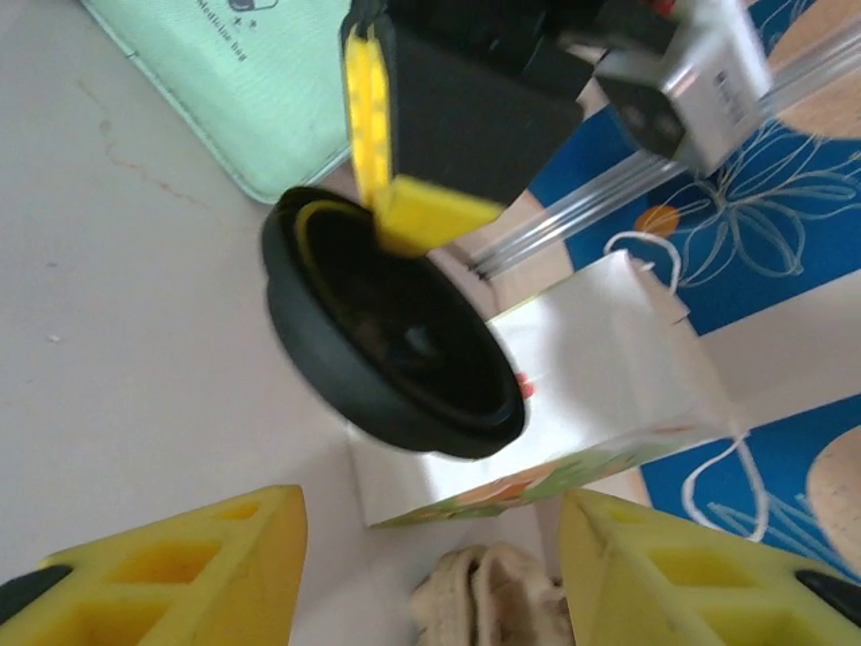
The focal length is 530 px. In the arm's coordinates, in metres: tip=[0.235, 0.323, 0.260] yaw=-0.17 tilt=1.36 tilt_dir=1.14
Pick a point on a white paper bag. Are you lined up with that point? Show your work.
White paper bag: pixel (604, 364)
Where the gripper would land if lowered vertically: left of the picture
Error right in the picture: about 0.193 m
Error up in the picture: about 0.170 m
Picture right, in the arm's axes = (cos(yaw), sin(yaw)) = (cos(-0.17), sin(-0.17)) = (0.986, -0.169)
Picture up, in the arm's axes = (-sin(yaw), cos(yaw)) = (0.169, 0.986)
Move = error right * picture right + error up * picture up = 0.193 * (0.986, -0.169) + 0.170 * (0.169, 0.986) = (0.219, 0.135) m
Target = tip + move = (0.235, 0.323) + (0.219, 0.135) = (0.454, 0.458) m
Length of the move = sqrt(0.219^2 + 0.135^2) = 0.257 m
Lined up (within 0.02 m)? 0.257 >= 0.02, so no
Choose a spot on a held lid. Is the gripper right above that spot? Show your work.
Held lid: pixel (390, 335)
Where the gripper would land if lowered vertically: left of the picture
Error right in the picture: about 0.018 m
Error up in the picture: about 0.075 m
Picture right, in the arm's axes = (cos(yaw), sin(yaw)) = (cos(-0.17), sin(-0.17)) = (0.986, -0.169)
Picture up, in the arm's axes = (-sin(yaw), cos(yaw)) = (0.169, 0.986)
Move = error right * picture right + error up * picture up = 0.018 * (0.986, -0.169) + 0.075 * (0.169, 0.986) = (0.030, 0.071) m
Target = tip + move = (0.235, 0.323) + (0.030, 0.071) = (0.265, 0.394) m
Length of the move = sqrt(0.030^2 + 0.071^2) = 0.077 m
Lined up (within 0.02 m)? 0.077 >= 0.02, so no
